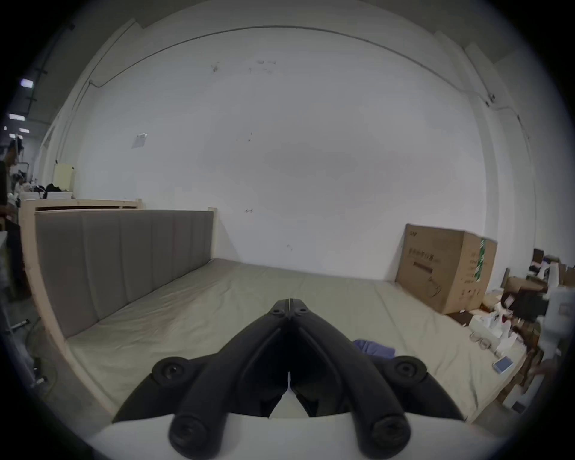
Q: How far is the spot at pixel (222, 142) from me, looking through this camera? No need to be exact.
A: 118 cm
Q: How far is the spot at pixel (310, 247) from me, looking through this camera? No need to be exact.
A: 123 cm
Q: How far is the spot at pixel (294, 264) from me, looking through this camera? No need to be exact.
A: 125 cm
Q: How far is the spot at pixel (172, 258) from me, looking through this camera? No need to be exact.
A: 72 cm
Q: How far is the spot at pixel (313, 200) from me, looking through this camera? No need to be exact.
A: 120 cm
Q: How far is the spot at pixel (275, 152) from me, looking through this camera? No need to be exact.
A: 118 cm
